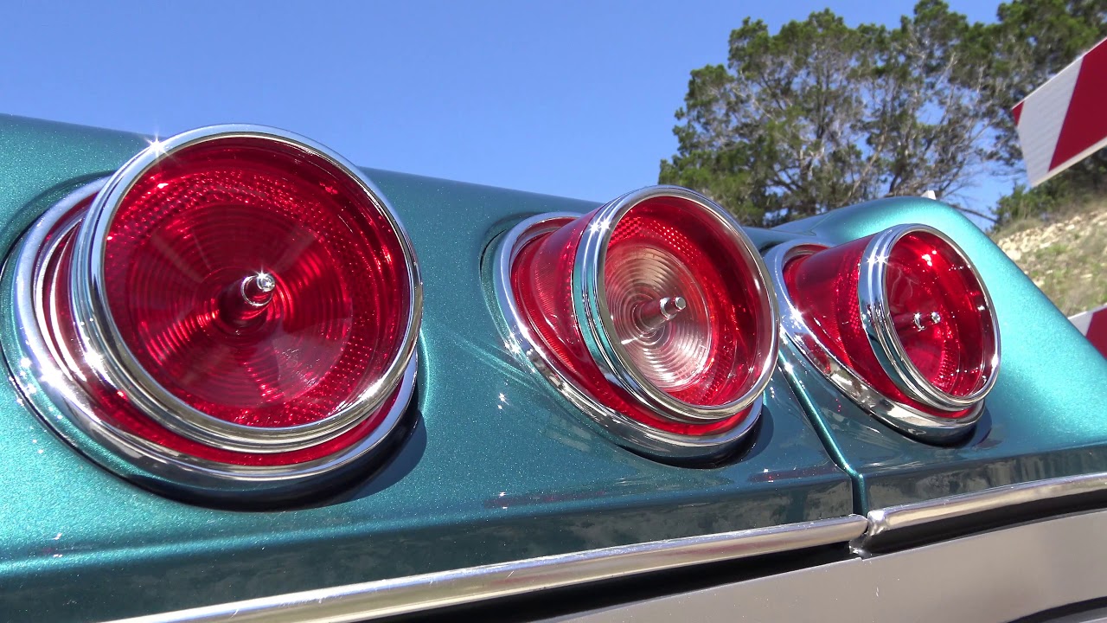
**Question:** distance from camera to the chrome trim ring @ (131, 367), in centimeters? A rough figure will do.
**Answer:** About 36 cm from the camera.

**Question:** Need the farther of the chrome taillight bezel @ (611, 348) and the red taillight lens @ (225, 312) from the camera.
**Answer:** The chrome taillight bezel.

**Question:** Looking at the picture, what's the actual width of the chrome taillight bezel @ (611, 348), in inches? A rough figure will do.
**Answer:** 5 in

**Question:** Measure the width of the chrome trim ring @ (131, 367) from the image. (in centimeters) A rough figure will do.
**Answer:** I'd say 11 cm.

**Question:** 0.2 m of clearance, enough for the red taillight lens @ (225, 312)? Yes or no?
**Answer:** yes

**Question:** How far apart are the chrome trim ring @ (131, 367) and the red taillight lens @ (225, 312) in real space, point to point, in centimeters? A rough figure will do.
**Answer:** I'd say 5 cm.

